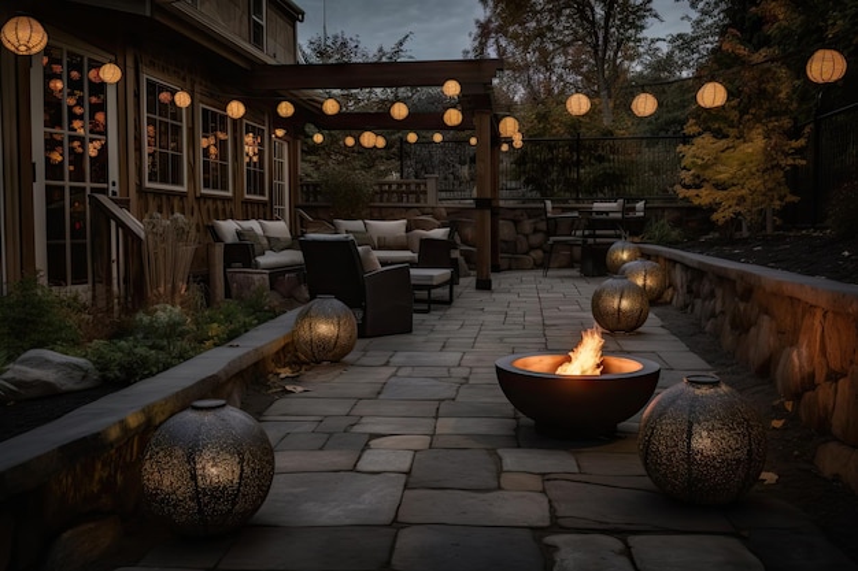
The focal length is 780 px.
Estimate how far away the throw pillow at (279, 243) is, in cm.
1161.7
